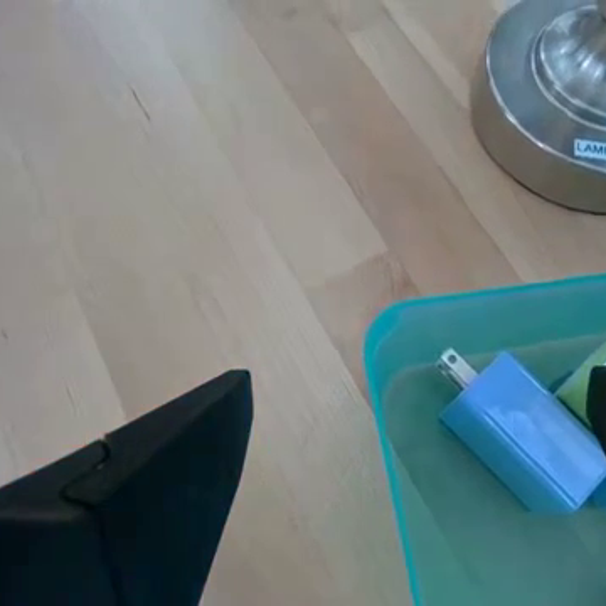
If the photo were rotated 360 degrees, which side would the teal tray at pixel <398, 337> end up on, right or left?
Options: left | right
right
Does the right half of the photo contain less or more of the blue plug at pixel <522, 430> than the left half?
Options: less | more
more
Going by the picture, should the teal tray at pixel <398, 337> be shifted right or left to make it more off-centre?
Options: left | right
right
